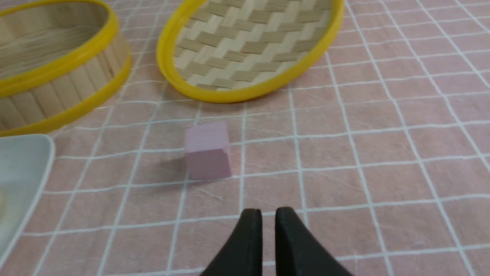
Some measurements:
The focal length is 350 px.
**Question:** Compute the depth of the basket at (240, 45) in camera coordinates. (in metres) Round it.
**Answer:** Measured from the camera, the basket at (240, 45) is 0.43 metres away.

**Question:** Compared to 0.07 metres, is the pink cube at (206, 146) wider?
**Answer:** No

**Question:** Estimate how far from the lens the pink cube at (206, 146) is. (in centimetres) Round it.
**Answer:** The z-distance from the camera to the pink cube at (206, 146) is 27 centimetres.

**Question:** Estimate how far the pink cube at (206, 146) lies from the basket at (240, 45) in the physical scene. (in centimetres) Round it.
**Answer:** A straight line from the basket at (240, 45) to the pink cube at (206, 146) would be 20 centimetres long.

